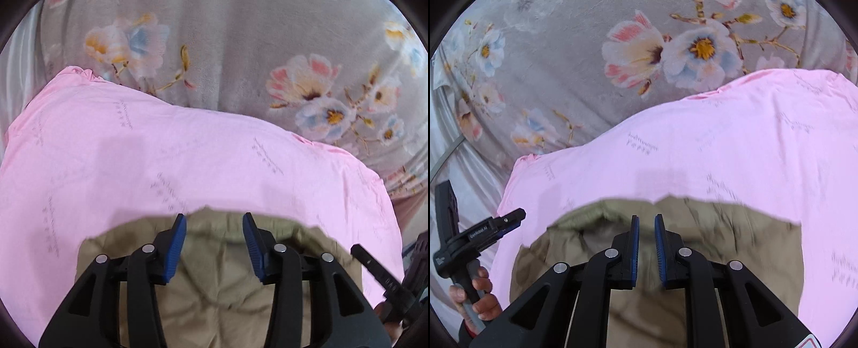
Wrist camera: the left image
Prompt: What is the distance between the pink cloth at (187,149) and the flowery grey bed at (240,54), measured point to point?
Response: About 25.5 centimetres

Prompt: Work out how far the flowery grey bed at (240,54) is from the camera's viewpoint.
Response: About 30.2 centimetres

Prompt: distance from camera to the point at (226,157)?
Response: About 33.9 centimetres

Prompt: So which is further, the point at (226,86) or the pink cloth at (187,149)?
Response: The point at (226,86)

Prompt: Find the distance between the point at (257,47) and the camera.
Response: About 28.3 centimetres

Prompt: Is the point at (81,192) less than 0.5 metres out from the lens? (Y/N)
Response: Y

